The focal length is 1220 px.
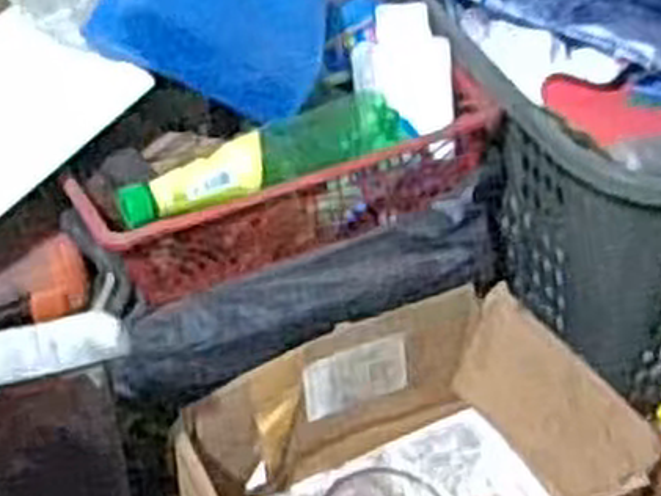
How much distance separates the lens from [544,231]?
3.309 feet

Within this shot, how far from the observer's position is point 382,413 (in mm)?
1005

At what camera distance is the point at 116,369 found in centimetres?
91.5

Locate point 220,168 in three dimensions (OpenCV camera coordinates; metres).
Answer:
(-0.081, -0.058, 0.901)

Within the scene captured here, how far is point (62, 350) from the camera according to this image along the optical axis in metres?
0.705

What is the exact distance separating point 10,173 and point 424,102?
13.25 inches

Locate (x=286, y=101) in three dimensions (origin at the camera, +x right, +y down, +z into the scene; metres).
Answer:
(-0.034, -0.112, 0.949)

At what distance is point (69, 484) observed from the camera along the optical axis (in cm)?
80.6

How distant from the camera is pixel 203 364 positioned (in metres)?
0.915

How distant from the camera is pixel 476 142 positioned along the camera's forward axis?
98.0 centimetres

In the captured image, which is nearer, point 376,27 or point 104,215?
point 104,215

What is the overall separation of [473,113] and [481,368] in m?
0.202

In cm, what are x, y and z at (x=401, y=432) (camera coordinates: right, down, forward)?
(5.9, 15.6, 102.4)

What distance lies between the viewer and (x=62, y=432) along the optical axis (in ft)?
2.566

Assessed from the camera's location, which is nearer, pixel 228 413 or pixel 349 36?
pixel 228 413

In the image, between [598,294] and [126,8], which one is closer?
[126,8]

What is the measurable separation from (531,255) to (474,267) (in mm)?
86

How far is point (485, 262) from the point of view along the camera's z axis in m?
0.977

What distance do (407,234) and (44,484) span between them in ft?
1.108

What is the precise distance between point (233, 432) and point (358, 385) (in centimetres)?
11.3

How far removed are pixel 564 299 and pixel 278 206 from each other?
0.257 meters
